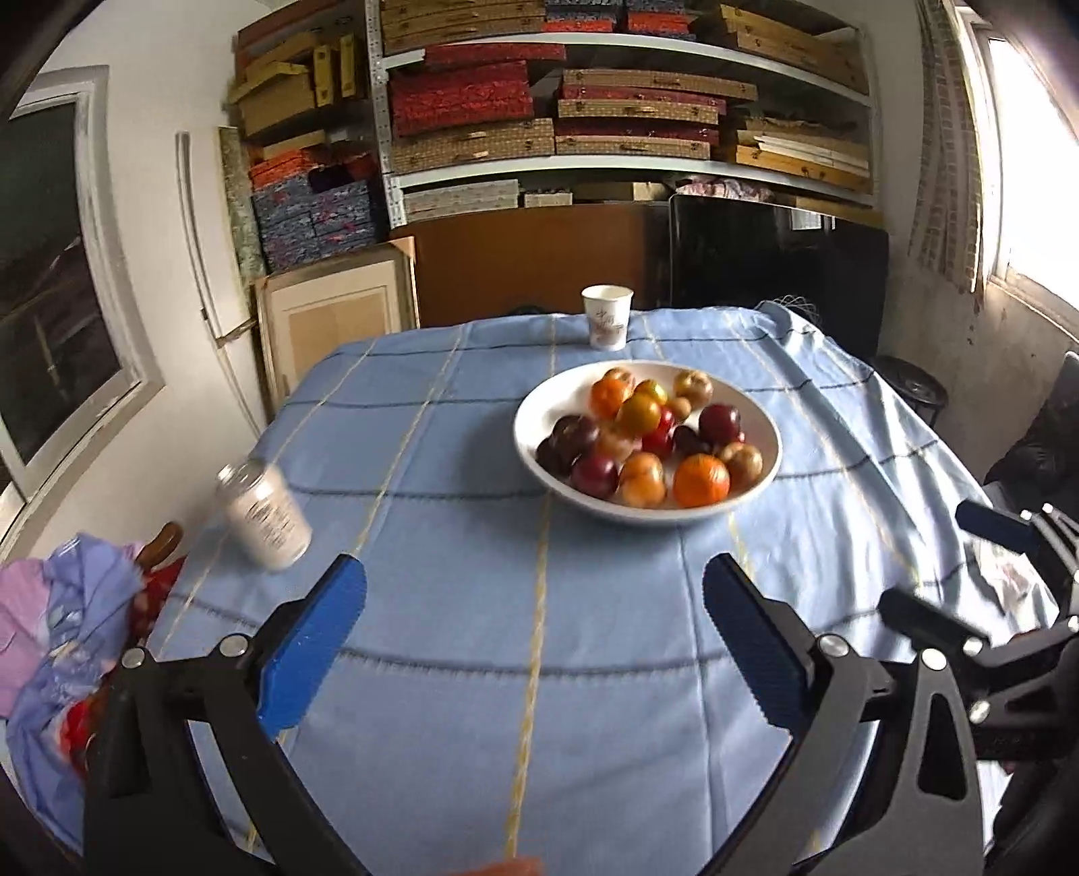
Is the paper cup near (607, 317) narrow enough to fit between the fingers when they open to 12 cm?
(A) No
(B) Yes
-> (B)
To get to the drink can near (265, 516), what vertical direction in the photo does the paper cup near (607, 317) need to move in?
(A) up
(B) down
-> (B)
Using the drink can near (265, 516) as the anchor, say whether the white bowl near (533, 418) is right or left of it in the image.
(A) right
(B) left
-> (A)
